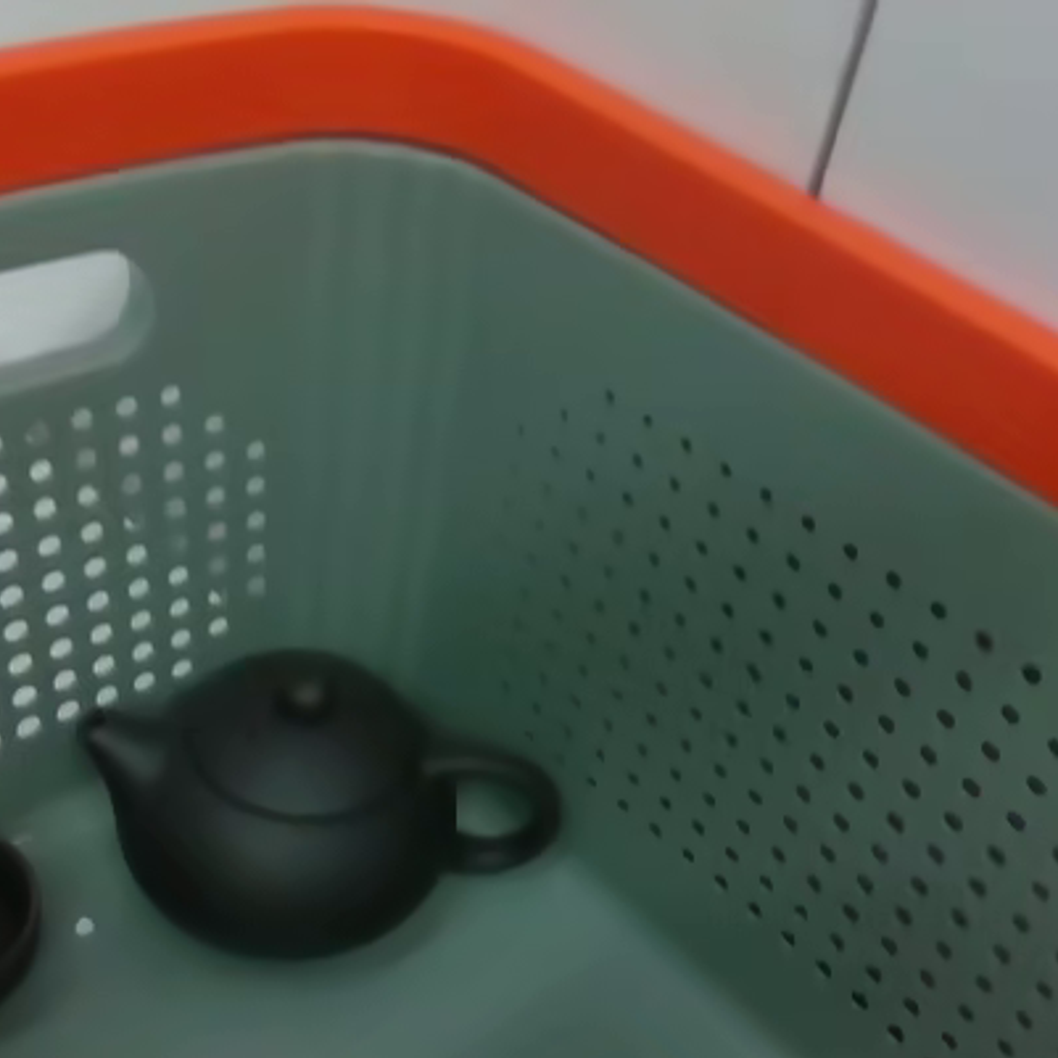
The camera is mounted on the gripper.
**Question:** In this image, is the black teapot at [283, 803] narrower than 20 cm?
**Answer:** yes

